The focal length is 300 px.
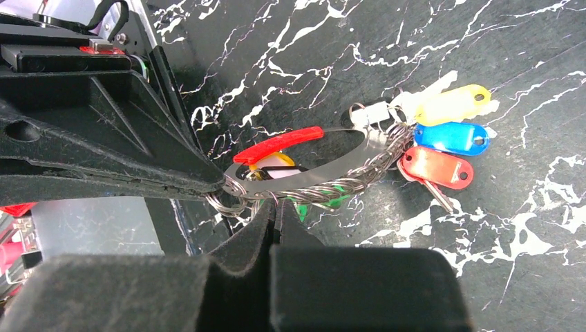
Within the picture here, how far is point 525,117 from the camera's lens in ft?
0.638

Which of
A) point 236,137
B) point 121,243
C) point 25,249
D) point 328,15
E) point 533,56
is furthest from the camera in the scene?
point 25,249

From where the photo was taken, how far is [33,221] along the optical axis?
616 millimetres

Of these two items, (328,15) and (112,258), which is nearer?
(112,258)

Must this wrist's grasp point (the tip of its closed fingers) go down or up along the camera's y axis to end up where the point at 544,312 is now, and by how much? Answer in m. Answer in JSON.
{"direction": "down", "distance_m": 0.075}

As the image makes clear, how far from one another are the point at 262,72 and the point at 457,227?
22.2cm

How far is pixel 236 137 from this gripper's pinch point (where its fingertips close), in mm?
188

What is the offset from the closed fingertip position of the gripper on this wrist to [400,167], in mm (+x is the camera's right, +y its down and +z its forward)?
(89, -19, 77)

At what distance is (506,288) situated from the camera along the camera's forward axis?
0.203 metres

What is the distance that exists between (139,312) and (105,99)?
0.142 meters

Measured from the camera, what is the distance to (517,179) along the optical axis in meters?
0.198

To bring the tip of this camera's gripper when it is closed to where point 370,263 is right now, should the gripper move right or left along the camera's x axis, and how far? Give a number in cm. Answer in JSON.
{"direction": "right", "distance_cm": 1.6}

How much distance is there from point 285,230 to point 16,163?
0.366ft

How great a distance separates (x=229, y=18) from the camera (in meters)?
0.322

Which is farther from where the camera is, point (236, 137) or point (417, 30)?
point (236, 137)

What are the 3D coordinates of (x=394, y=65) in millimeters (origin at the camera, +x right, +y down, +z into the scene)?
(80, -82, 236)

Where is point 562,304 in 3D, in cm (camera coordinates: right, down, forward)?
(17.0, 8.6, 18.8)

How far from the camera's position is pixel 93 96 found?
0.470ft

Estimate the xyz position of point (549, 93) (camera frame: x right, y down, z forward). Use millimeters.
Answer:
(162, -48, 188)

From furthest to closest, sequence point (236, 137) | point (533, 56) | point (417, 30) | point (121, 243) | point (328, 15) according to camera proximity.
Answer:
point (121, 243) > point (236, 137) > point (328, 15) > point (417, 30) > point (533, 56)

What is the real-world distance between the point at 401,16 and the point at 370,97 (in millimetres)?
65

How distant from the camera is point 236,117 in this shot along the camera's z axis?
320mm

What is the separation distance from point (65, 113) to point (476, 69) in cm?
24.7

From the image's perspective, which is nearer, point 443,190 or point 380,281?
point 380,281

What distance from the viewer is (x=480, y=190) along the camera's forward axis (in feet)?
0.684

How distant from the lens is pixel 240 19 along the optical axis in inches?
12.37

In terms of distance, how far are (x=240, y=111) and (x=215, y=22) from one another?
0.355 ft
